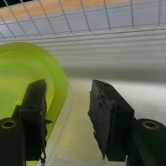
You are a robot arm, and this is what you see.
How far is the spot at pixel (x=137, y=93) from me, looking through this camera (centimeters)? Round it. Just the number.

17

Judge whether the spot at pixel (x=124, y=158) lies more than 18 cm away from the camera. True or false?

false

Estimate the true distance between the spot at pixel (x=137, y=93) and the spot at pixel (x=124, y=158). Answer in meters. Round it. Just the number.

0.09

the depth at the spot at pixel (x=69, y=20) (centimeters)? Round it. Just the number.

27

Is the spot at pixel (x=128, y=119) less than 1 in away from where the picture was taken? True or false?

false

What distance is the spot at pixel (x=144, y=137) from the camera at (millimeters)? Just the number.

66

